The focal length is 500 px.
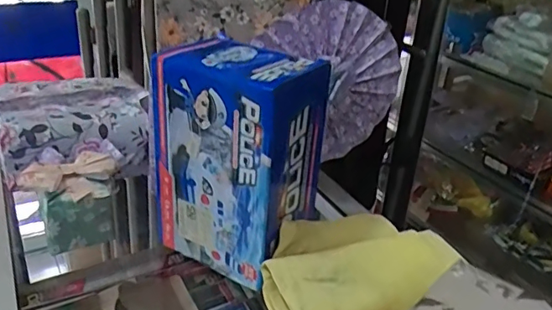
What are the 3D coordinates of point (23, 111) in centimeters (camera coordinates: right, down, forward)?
(-25.7, -4.5, 51.2)

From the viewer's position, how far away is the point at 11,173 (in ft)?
1.622

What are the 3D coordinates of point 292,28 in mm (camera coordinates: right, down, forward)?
(16, -126, 501)

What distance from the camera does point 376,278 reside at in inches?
15.91

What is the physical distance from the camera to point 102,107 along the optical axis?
0.555 metres

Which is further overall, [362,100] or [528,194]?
[528,194]

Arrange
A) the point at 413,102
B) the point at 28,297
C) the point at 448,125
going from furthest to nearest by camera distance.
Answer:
the point at 448,125
the point at 413,102
the point at 28,297

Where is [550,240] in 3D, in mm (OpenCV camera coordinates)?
(652, 204, 1198)

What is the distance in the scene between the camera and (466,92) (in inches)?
62.89

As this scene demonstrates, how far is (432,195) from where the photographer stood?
151.0 cm

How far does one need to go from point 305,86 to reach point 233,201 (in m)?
0.109

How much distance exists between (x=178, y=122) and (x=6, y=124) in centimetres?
19.7

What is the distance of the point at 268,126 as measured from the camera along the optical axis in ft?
1.199

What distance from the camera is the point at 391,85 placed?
573 millimetres

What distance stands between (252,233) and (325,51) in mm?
216

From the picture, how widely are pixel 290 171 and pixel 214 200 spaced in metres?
0.069

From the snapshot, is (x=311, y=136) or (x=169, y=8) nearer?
(x=311, y=136)

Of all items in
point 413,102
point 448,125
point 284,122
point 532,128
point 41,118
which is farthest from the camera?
point 448,125

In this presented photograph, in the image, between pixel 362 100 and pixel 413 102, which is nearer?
pixel 362 100

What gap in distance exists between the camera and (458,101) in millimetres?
1594

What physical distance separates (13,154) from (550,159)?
1.019 metres

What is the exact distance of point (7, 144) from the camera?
0.485m

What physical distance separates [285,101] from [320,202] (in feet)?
0.689
